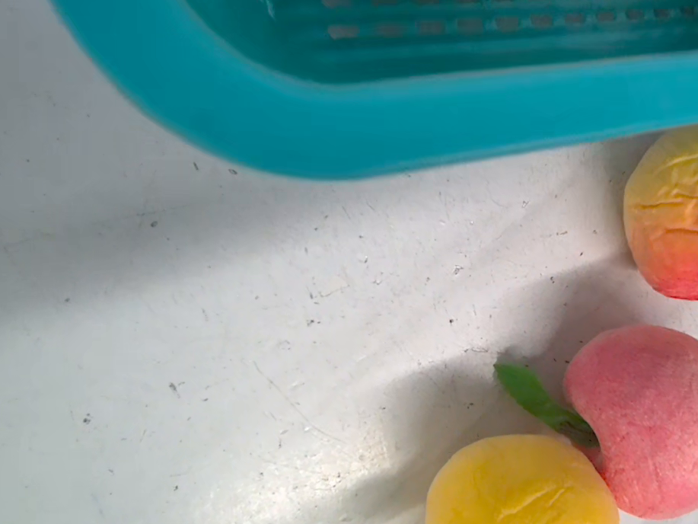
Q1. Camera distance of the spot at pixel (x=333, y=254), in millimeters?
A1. 195 millimeters

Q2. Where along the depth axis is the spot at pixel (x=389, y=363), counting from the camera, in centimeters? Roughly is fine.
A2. 20 centimeters

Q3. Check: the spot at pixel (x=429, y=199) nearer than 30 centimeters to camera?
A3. yes

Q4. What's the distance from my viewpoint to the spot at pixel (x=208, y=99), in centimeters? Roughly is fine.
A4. 8 centimeters

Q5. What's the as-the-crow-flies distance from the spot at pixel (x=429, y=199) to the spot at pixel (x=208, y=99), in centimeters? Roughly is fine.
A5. 13 centimeters

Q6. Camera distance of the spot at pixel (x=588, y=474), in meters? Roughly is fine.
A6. 0.16 meters

